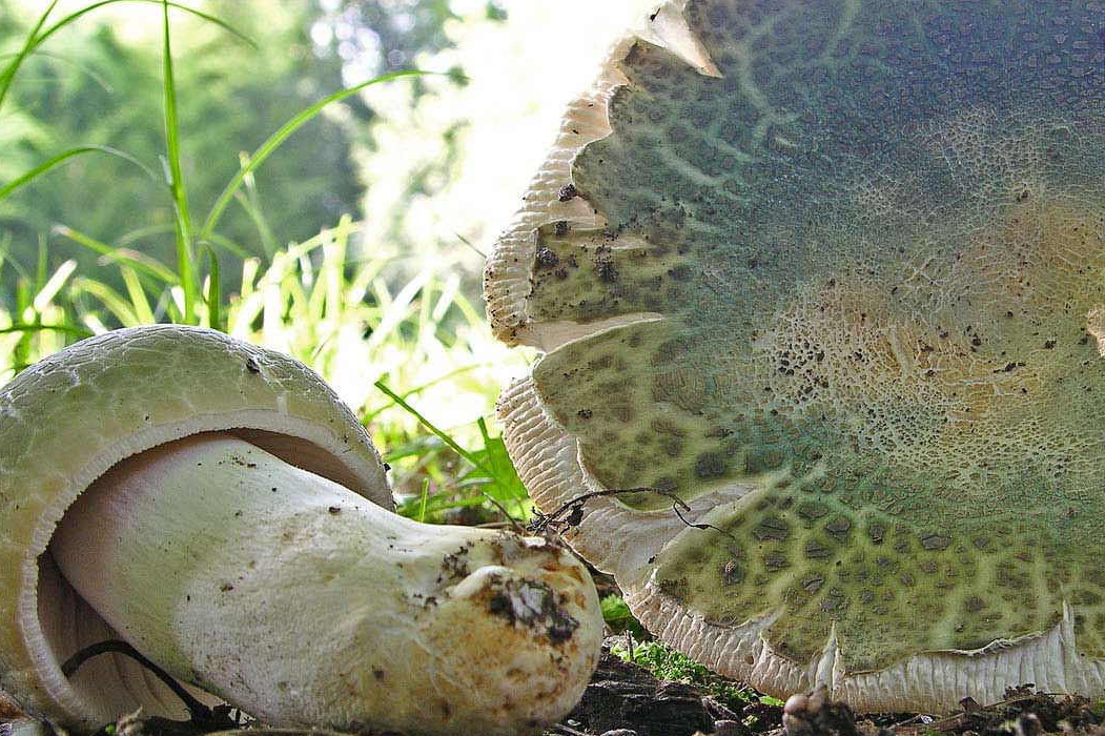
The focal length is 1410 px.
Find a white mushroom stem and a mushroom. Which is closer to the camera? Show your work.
White mushroom stem: at (328, 596), depth ≈ 14.8 cm
Mushroom: at (1018, 294), depth ≈ 20.5 cm
Depths: 14.8 < 20.5
Answer: white mushroom stem
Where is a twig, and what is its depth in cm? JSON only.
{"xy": [146, 665], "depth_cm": 16.3}
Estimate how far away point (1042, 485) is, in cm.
18.9
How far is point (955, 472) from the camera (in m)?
0.191
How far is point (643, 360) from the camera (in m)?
0.195
